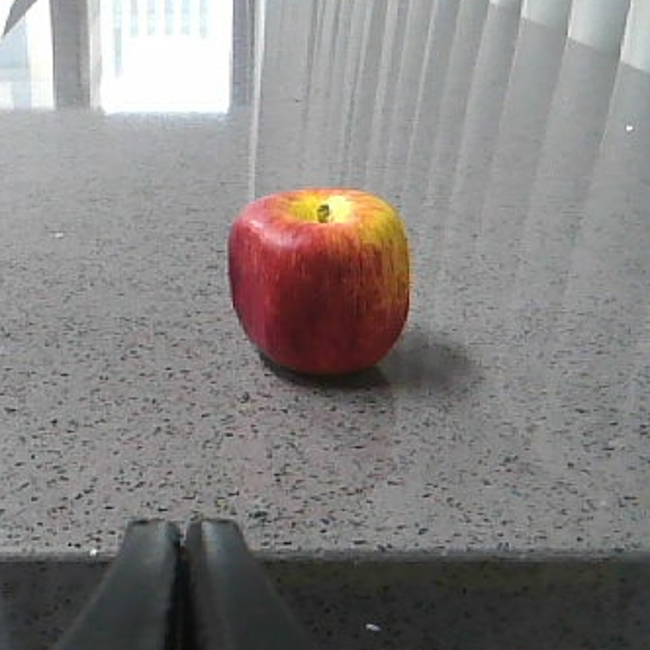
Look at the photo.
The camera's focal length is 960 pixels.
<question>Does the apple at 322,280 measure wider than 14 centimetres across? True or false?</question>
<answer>false</answer>
